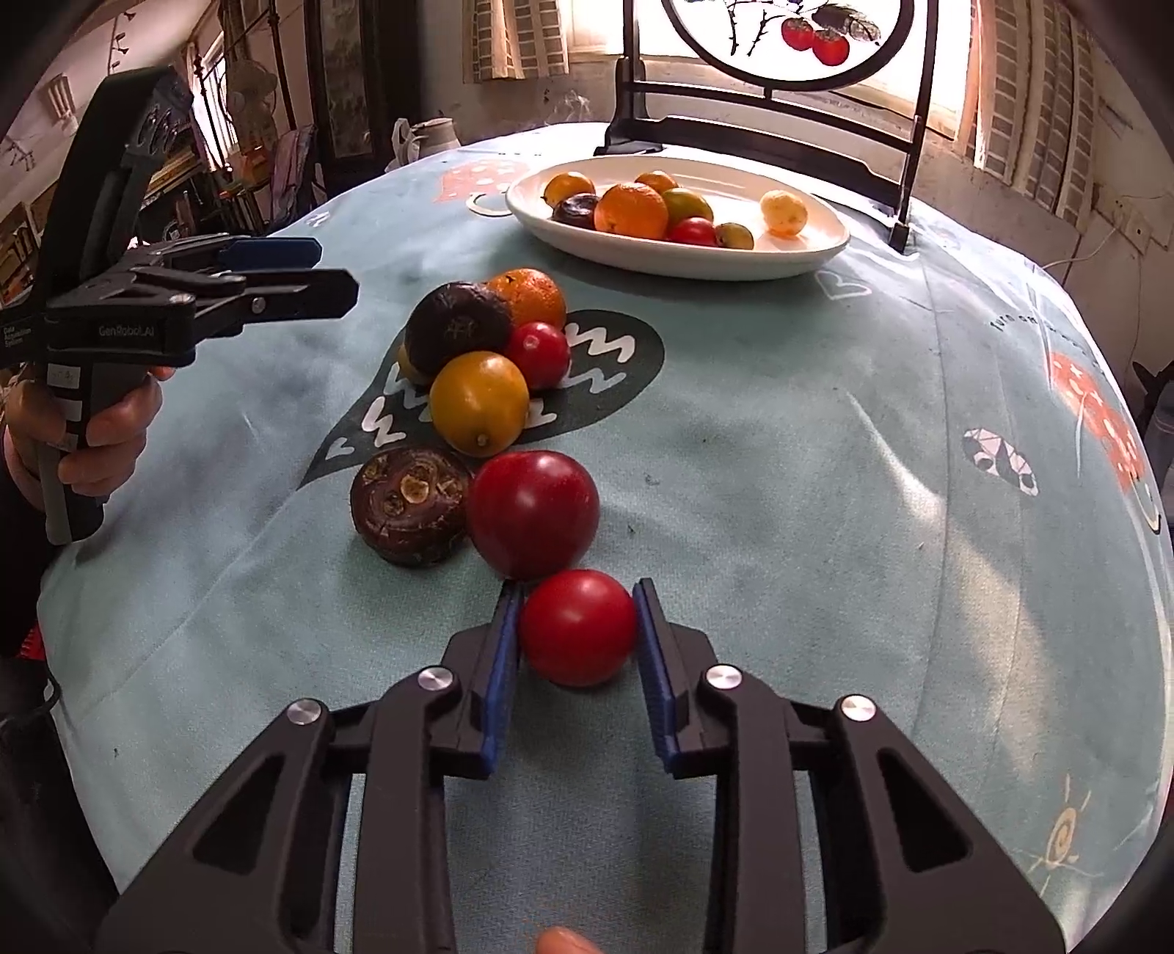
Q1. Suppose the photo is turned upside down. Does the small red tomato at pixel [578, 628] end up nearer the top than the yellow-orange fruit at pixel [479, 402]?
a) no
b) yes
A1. b

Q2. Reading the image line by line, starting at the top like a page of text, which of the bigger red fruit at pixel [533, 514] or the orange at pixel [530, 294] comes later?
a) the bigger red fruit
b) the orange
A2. a

